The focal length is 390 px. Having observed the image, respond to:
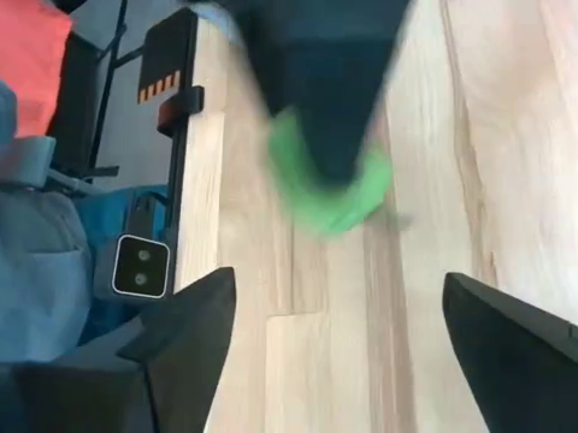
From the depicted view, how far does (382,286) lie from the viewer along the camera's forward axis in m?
0.22

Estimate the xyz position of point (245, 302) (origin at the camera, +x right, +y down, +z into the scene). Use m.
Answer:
(-0.030, 0.059, 0.268)

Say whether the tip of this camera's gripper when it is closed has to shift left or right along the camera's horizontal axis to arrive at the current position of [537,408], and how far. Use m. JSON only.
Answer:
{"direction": "right", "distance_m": 0.029}

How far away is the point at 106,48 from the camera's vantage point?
97.92 inches

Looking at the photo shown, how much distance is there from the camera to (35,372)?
1.51 inches

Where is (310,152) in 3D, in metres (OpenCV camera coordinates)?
(0.005, -0.015, 0.093)

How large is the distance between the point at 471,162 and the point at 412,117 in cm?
4.9

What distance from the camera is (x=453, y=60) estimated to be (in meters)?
0.23

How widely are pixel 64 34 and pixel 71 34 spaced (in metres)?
0.11

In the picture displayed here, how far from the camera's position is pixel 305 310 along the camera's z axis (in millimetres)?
241

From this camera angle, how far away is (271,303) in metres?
0.26

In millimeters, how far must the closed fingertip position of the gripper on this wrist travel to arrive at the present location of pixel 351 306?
123

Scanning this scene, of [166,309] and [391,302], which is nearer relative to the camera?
[166,309]

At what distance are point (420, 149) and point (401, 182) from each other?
2.2 cm

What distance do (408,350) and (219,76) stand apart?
0.28 m

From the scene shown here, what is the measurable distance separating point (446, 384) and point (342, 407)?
0.06 metres

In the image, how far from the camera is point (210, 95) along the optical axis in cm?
35.3

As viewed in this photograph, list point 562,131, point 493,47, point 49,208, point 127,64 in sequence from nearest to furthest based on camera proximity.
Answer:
point 562,131, point 493,47, point 49,208, point 127,64

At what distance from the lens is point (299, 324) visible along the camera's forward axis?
0.24m

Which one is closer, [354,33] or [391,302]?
[354,33]

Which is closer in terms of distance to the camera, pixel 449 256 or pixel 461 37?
pixel 449 256

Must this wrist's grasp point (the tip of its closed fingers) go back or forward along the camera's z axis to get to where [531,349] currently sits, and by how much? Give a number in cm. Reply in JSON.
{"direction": "back", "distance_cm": 4.0}

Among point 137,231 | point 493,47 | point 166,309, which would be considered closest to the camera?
point 166,309

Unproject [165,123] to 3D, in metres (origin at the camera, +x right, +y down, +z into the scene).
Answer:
(-0.116, -0.088, 0.375)

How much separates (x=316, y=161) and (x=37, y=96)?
2355 mm

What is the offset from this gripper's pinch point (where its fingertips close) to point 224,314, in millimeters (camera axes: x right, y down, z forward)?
(-31, 5, -14)

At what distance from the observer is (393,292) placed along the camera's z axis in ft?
0.70
